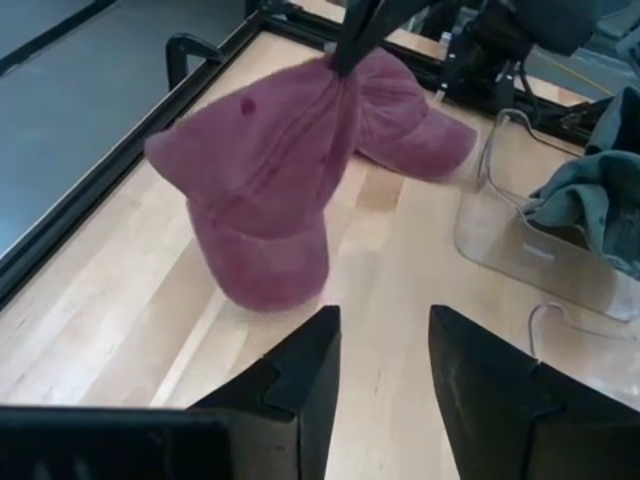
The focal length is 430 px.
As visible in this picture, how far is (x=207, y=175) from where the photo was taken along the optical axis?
0.887ft

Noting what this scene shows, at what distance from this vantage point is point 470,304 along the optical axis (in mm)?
451

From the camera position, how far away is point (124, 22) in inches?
84.52

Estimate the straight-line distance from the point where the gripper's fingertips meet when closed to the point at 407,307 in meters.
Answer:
0.338

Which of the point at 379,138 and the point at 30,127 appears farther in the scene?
the point at 30,127

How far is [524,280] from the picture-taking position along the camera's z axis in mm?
485

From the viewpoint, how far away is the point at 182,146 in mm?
261

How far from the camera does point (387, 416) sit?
36.2 centimetres

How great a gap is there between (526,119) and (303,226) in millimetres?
524

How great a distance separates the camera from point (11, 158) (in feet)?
4.958

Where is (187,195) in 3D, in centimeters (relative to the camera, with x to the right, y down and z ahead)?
(-8.7, -2.9, 28.7)

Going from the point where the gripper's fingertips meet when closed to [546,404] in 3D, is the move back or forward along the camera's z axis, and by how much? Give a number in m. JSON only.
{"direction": "back", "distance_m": 0.052}

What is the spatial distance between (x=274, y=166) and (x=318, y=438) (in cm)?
21.3

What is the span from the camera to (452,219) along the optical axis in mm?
527

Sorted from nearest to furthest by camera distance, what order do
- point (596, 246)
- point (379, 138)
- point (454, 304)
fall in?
point (596, 246) < point (454, 304) < point (379, 138)

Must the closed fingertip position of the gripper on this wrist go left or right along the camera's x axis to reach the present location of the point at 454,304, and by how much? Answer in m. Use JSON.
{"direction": "right", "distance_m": 0.126}

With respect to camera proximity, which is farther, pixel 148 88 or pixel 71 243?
pixel 148 88

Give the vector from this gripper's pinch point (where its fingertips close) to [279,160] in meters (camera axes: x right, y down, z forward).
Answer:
(-0.039, -0.068, 0.156)

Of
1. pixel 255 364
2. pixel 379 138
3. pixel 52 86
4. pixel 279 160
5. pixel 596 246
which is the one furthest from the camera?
pixel 52 86

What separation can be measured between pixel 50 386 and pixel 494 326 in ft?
1.312

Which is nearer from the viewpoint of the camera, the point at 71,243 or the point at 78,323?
the point at 78,323

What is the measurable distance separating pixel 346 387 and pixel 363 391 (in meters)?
0.016

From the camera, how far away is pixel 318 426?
0.227 ft

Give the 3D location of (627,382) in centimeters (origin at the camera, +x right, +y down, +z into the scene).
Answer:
(31.8, 14.7, 42.7)

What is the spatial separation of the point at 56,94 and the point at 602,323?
198.1cm

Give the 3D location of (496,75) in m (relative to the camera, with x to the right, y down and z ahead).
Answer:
(0.276, -0.257, 0.661)

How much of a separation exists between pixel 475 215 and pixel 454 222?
0.114 feet
